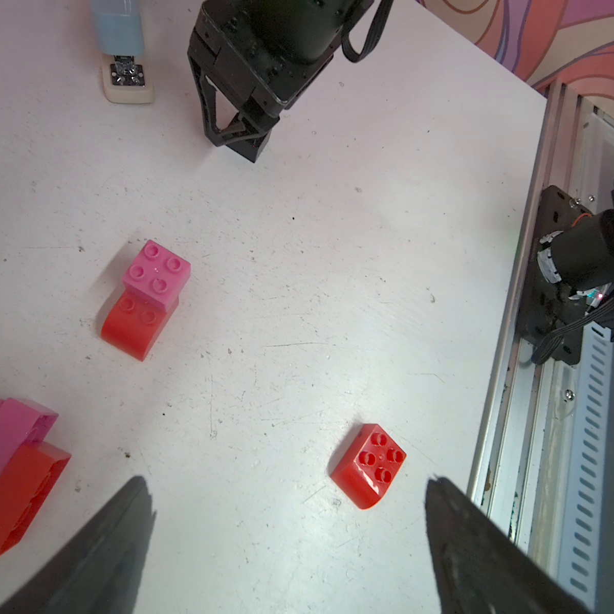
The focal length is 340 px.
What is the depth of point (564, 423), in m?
0.322
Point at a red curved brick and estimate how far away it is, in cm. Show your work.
Location: (132, 332)
Endpoints: (116, 304), (160, 332)
Size in the image = sqrt((160 - 116)^2 + (332 - 304)^2) = 52 px
Actual size: about 3.3 cm
Depth = focal length * actual size / size in the image = 340 * 3.3 / 52 = 21.6 cm
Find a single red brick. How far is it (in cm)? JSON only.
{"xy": [368, 464], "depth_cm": 24.2}
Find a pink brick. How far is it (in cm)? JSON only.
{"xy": [156, 271], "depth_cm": 22.1}
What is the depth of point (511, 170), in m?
0.414
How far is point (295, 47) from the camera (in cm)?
20.3
